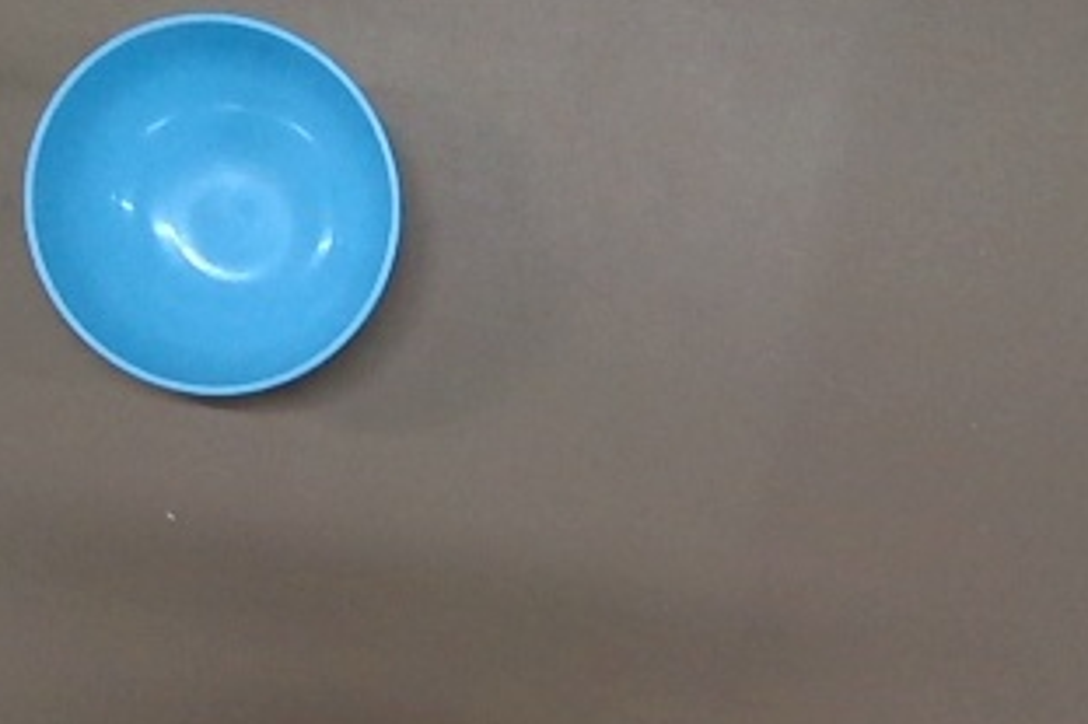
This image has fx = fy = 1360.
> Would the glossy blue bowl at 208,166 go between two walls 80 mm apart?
No.
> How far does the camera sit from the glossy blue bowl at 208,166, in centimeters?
About 52.1 cm.
